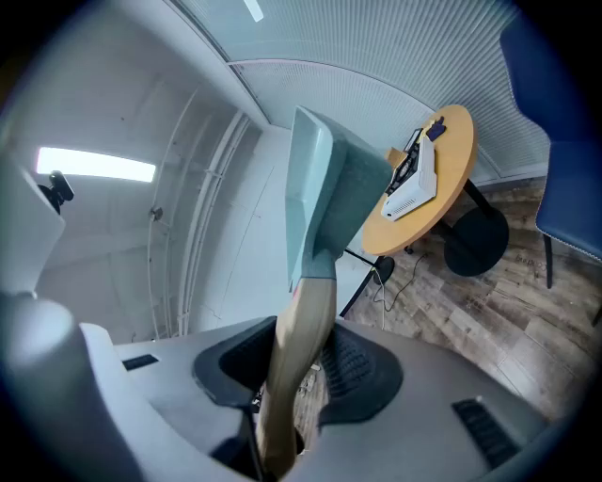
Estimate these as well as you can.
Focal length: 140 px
If you measured straight from point (185, 263) to point (234, 263) with a ruler, what would you get? Tell me briefly.

I get 0.81 meters.

Is it the case that point (206, 283) is closer to the camera than point (282, 111)?

no

Could you estimate how far point (426, 223) is from the camera? Tell me briefly.

Point (426, 223) sits about 0.35 meters away.

Can you tell how far point (234, 263) is from the camera? Tell me briefly.

It's 2.34 meters away.

Answer this for the image: point (213, 297) closer to the camera than point (185, 263)?

no

what depth is point (214, 210) at
Tell me briefly.

Looks like 2.18 meters.

how far apart point (213, 297) and point (214, 210)
Tell me briefly.

~1.73 meters

